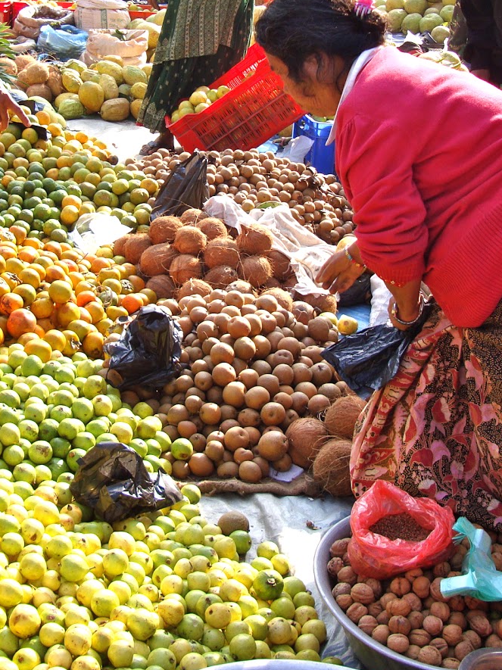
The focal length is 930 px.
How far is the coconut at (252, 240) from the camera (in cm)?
396.1
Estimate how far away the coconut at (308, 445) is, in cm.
308.8
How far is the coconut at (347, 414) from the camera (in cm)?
309.0
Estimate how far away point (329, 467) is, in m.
2.934
